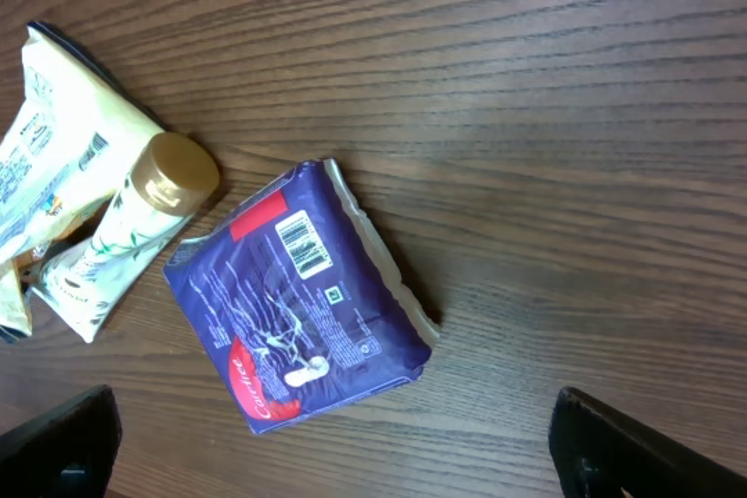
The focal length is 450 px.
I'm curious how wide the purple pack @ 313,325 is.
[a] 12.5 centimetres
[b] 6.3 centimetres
a

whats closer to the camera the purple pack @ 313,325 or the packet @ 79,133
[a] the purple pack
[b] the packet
a

